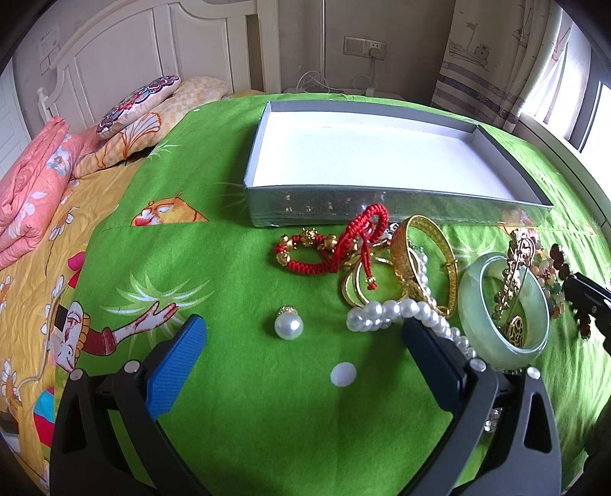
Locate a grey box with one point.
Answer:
[328,208]

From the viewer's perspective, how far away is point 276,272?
13.3 centimetres

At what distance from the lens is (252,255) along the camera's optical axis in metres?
0.139

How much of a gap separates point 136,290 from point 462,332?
0.657ft

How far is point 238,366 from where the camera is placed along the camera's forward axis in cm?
10.2

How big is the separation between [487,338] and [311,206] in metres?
0.124

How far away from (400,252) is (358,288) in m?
0.032

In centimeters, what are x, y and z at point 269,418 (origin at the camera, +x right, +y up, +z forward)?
(-1.6, -7.7, 8.7)

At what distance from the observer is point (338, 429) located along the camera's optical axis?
0.084m

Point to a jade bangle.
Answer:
(503, 309)

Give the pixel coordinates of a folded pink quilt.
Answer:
[30, 190]

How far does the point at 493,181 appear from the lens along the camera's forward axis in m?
0.194

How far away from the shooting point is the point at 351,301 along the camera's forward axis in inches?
4.76

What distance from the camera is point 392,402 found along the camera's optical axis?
0.090m

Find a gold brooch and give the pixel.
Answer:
(513, 282)

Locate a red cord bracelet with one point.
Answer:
(336, 248)

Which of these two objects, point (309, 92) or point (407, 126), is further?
point (309, 92)

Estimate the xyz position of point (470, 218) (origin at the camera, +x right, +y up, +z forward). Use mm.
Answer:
(127, 25, 147)

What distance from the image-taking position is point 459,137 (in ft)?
0.808

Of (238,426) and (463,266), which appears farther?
(463,266)

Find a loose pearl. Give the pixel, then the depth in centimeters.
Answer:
(288, 327), 10.5 centimeters

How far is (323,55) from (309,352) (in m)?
0.983

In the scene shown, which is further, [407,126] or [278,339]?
[407,126]
